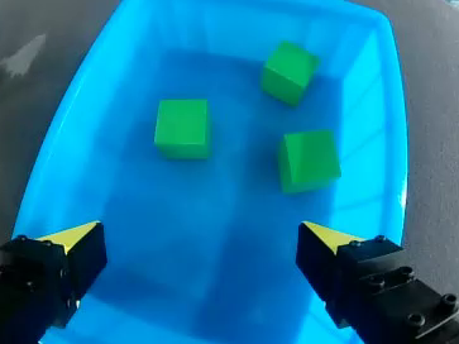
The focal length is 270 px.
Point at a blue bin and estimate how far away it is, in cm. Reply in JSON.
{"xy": [200, 321], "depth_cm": 13.7}
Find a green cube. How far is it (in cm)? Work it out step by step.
Pixel: (183, 123)
Edges: (156, 129), (209, 129)
Apparent span = 209 - 156 = 53 px
Real span: about 3.1 cm
Depth = focal length * real span / apparent span = 270 * 3.1 / 53 = 15.8 cm
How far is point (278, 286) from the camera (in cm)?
14.3
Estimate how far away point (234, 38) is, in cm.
18.6
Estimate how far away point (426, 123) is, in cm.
17.6
